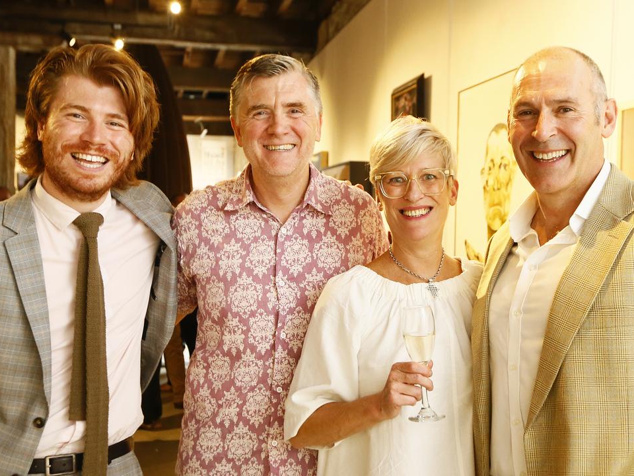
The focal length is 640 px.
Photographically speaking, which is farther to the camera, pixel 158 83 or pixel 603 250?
pixel 158 83

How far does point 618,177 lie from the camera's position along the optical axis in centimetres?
155

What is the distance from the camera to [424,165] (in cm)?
182

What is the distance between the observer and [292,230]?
2.08m

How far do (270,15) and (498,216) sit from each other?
18.0 feet

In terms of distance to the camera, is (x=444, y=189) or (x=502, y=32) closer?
(x=444, y=189)

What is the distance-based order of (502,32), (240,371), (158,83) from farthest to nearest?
1. (158,83)
2. (502,32)
3. (240,371)

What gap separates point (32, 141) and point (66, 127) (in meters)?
0.23

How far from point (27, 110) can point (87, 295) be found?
616 mm

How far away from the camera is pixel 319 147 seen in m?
8.10

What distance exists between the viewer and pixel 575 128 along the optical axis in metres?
1.54

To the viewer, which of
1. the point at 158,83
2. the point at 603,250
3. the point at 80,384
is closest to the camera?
the point at 603,250

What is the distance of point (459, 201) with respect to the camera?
12.8 ft

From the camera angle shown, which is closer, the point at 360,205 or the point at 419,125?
the point at 419,125

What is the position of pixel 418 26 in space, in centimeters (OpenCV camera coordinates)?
(74, -154, 463)

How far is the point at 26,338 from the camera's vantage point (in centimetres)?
167

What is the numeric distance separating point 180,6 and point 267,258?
16.7ft

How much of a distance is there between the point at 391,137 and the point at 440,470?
0.92 meters

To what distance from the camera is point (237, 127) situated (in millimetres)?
2152

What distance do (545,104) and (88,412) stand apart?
1.39 meters

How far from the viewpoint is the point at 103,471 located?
1667mm

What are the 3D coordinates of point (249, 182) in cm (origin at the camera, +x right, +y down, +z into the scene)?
(-22, -18, 214)

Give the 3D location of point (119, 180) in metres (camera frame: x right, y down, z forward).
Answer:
(-0.60, -0.17, 2.00)
